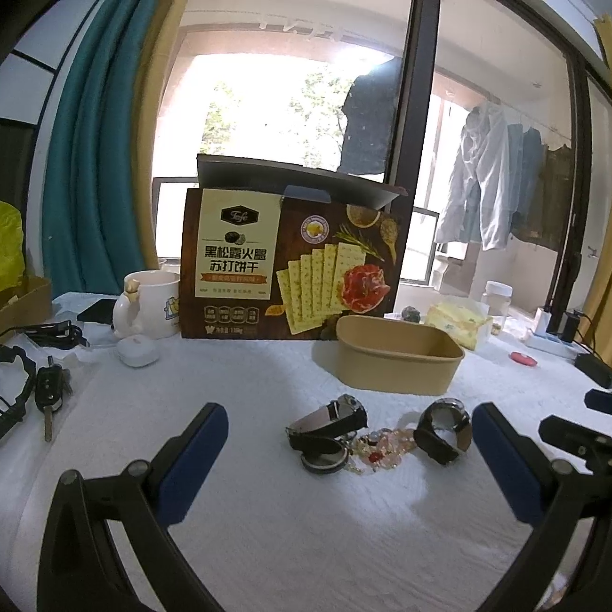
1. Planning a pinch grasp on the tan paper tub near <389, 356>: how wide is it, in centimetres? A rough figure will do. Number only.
14
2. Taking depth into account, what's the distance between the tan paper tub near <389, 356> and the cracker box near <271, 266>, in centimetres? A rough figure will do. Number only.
20
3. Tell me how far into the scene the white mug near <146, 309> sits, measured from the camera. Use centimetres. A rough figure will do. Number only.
33
